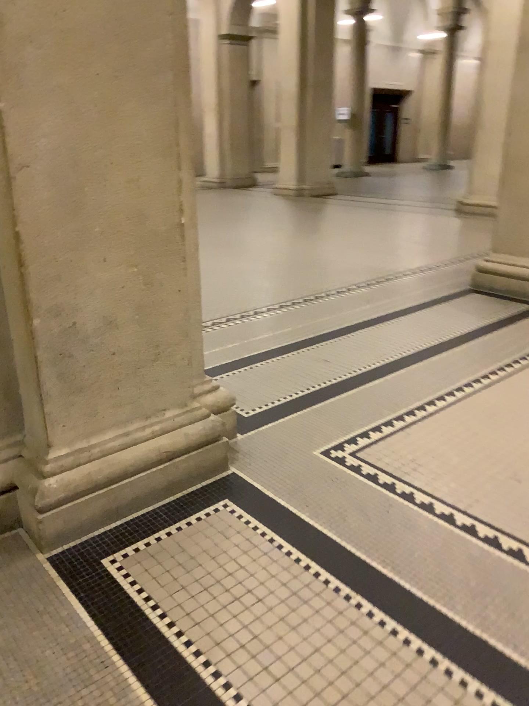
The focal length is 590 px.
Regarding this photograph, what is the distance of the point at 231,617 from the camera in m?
1.55

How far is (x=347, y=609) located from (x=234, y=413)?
1174 millimetres

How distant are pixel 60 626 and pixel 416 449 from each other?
4.85 ft

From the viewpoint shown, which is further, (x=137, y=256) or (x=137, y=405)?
(x=137, y=405)

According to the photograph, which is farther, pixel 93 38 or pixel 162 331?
pixel 162 331

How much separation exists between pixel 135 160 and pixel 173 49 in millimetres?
333

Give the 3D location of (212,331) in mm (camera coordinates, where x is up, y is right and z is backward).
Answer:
(91, -327, -3748)

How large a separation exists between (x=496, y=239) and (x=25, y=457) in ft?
13.8

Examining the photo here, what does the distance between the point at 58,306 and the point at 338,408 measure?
1.48 metres

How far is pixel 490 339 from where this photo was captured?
3.66 meters

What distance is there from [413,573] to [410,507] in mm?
336

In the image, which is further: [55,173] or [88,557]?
[88,557]

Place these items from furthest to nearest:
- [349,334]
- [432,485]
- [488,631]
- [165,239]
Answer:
[349,334], [432,485], [165,239], [488,631]

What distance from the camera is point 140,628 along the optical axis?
151 centimetres

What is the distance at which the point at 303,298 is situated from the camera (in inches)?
177

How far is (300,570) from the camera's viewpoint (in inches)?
67.7

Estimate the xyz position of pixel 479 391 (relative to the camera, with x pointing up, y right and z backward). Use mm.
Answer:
(-231, 1079, -2930)

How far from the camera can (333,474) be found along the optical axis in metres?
2.21

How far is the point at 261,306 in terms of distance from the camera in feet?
14.0

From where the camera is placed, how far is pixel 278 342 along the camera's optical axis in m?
3.58

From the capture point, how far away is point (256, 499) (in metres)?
2.06

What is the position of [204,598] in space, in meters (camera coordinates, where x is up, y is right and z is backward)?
(-0.70, -0.16, -1.61)

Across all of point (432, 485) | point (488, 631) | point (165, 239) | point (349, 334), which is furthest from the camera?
point (349, 334)
